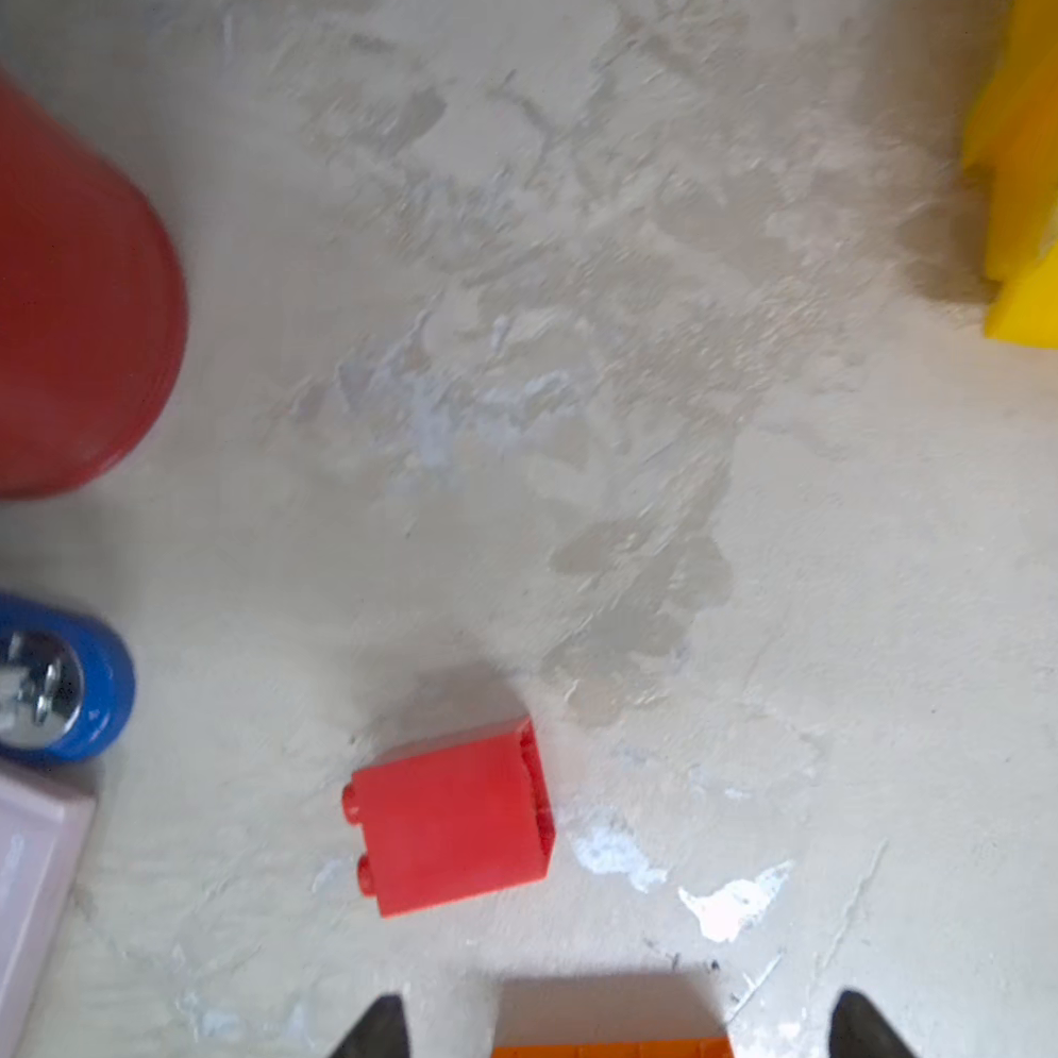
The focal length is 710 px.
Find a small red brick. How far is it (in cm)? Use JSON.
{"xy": [450, 817], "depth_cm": 15.8}
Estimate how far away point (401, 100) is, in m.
0.192
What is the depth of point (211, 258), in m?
0.190
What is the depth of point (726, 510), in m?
0.192
